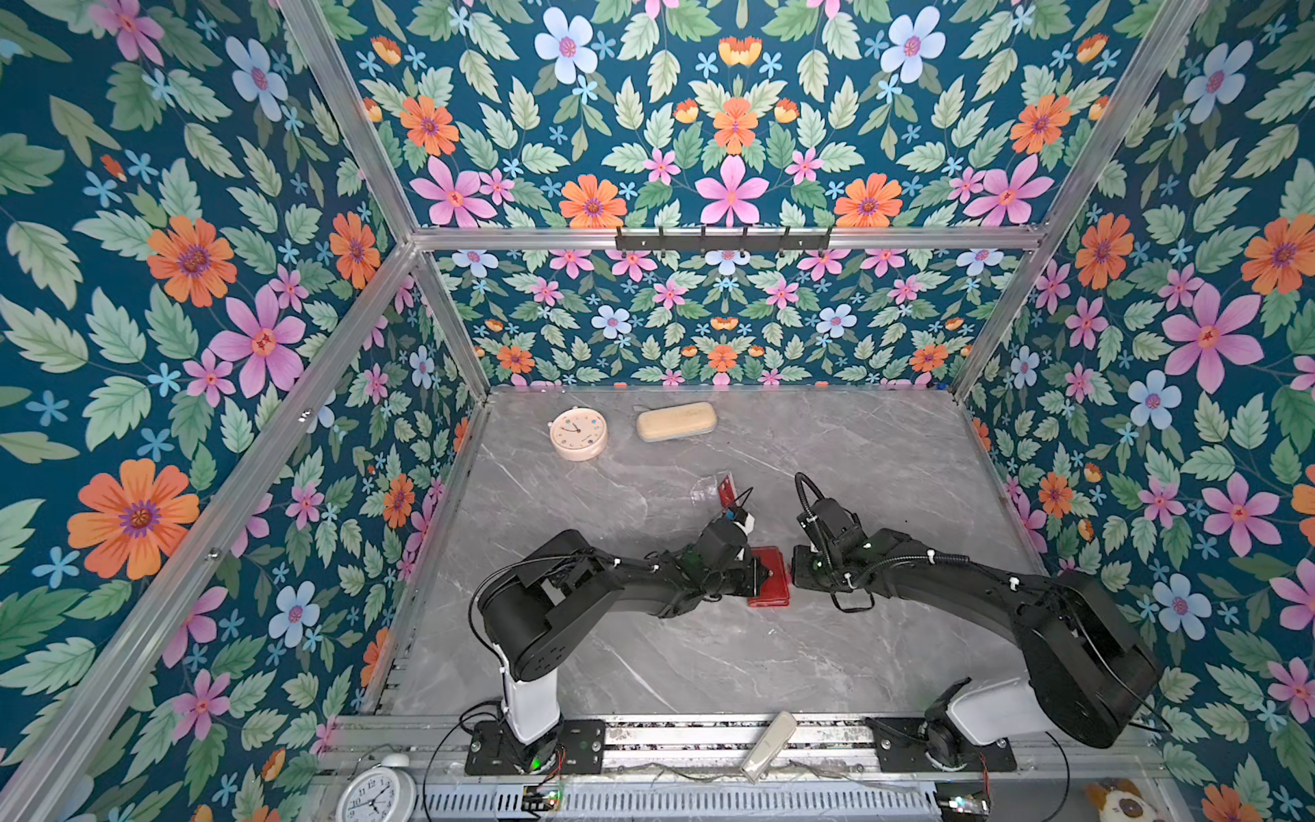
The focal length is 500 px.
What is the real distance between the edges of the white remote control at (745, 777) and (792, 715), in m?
0.11
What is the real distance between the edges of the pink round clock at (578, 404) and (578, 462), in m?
0.14
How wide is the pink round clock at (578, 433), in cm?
13.8
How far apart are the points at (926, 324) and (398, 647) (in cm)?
124.8
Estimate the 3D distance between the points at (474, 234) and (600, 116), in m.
0.33
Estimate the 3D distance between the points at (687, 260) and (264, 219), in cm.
65.4
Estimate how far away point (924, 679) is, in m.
0.82
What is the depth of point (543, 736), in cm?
64.9
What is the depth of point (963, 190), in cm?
89.4
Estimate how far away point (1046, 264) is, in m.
0.97
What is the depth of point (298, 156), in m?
0.71
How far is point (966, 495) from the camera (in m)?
1.05
